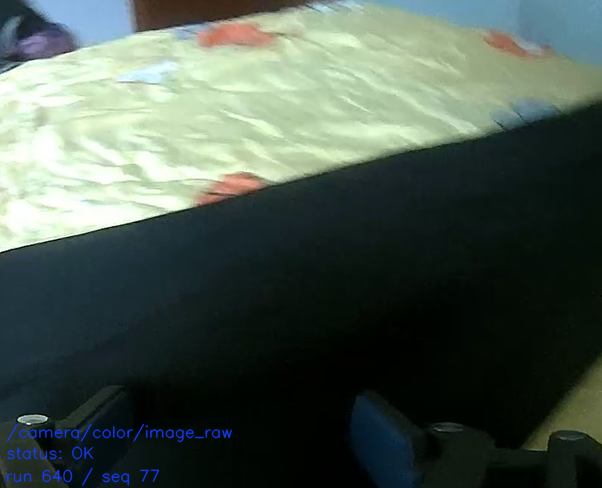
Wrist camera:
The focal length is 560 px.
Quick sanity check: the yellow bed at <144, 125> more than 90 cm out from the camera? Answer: No
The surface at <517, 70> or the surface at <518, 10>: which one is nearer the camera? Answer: The closer one is the surface at <517, 70>.
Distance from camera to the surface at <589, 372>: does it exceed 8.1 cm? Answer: Yes
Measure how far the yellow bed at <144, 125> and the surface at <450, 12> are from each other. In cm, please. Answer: Best guess: 93.8 cm.
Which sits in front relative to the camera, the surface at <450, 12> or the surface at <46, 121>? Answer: Looks like the surface at <46, 121>.
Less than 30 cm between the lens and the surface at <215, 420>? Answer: Yes
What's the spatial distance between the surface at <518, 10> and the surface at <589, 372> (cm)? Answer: roughly 94.0 cm
